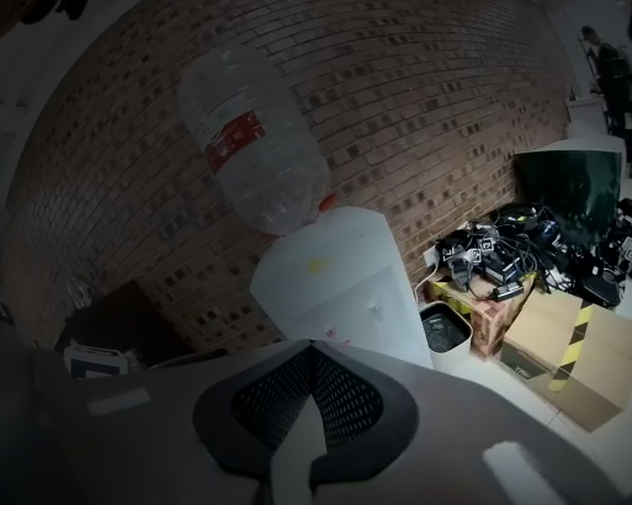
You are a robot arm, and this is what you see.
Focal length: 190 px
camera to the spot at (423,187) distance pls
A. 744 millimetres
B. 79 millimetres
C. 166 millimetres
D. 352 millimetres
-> A. 744 millimetres
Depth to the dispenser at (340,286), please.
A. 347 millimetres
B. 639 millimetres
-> A. 347 millimetres
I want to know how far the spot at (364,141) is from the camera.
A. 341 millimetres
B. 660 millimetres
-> B. 660 millimetres
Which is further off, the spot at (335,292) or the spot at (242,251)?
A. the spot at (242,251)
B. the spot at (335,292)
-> A. the spot at (242,251)
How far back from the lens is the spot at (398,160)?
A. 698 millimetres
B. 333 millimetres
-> A. 698 millimetres
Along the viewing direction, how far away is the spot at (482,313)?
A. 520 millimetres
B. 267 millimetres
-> A. 520 millimetres
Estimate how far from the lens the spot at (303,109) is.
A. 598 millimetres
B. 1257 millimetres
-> A. 598 millimetres
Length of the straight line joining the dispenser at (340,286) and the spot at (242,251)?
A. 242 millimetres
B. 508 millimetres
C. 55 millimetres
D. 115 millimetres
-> B. 508 millimetres
